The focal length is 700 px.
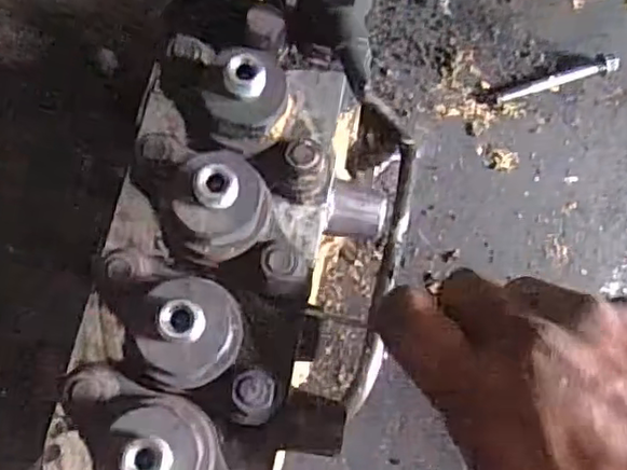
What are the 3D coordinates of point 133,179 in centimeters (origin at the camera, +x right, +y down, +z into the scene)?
(-6.9, -2.1, 26.9)

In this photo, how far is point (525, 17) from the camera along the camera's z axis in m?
0.511

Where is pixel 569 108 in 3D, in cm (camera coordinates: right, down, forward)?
(18.6, -9.2, 50.3)

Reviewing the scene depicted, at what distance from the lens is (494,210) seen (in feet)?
1.631

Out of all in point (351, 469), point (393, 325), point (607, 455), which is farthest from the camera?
point (351, 469)

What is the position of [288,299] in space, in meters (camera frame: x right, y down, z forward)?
(-0.009, 0.023, 0.257)

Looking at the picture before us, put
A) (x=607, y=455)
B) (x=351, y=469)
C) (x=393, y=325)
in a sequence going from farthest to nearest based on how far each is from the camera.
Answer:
1. (x=351, y=469)
2. (x=393, y=325)
3. (x=607, y=455)

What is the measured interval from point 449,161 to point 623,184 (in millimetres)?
125

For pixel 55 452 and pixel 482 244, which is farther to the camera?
pixel 482 244

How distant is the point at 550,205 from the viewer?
0.498 metres

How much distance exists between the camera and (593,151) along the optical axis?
1.639 ft

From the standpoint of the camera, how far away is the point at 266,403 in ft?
0.765

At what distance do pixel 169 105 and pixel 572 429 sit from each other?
0.186 meters

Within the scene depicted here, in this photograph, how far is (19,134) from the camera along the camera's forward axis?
19.59 inches

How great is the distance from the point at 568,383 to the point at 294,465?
0.306m

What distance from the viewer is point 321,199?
27.1 centimetres

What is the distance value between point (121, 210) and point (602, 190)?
364 millimetres

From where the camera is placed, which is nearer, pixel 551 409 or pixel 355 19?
pixel 551 409

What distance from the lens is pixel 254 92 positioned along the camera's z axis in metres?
0.238

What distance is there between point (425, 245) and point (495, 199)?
60mm

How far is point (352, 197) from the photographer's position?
27.9cm

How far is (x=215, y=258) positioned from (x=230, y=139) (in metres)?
0.043
